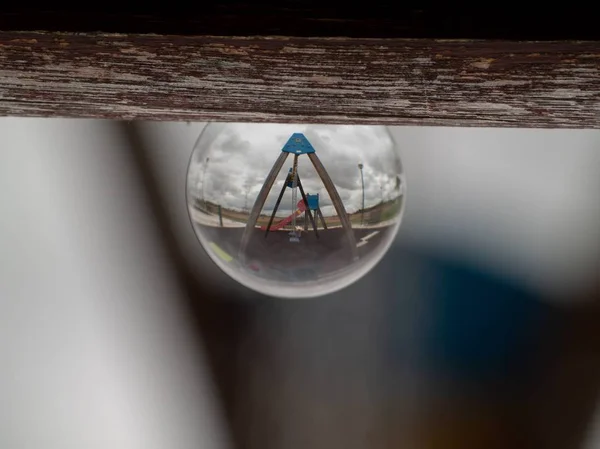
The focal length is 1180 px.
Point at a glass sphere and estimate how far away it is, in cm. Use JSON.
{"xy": [295, 203], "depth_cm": 41.6}
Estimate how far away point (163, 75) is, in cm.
32.7
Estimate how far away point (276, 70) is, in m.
0.319
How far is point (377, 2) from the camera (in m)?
0.298
